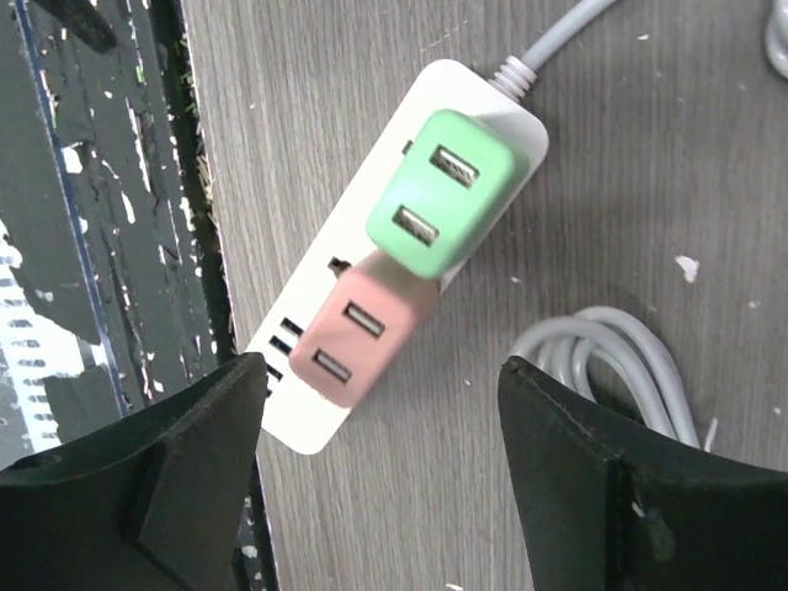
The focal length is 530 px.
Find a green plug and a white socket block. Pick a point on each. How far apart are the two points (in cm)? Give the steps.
Green plug: at (462, 171), depth ≈ 13.2 cm
White socket block: at (302, 419), depth ≈ 21.6 cm
Gap across the image ≈ 9.6 cm
Depth gap = 21.6 - 13.2 = 8.4 cm
Straight-line distance = √(gap across the image² + depth gap²) = √(9.6² + 8.4²) = 12.8 cm
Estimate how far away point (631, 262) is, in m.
0.20
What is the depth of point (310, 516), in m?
0.27
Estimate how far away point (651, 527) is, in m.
0.06
